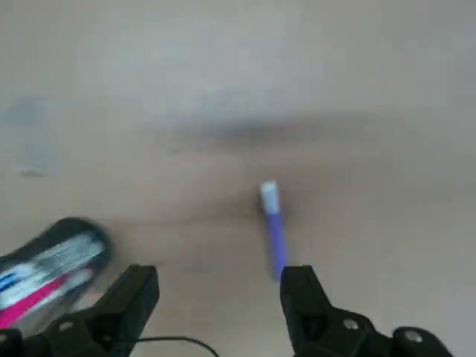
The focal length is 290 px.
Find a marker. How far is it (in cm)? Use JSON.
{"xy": [272, 229], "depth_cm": 34.3}
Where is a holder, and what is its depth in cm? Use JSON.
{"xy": [51, 268], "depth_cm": 28.8}
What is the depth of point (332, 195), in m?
0.332
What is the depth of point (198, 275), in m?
0.361
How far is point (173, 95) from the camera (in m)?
0.303
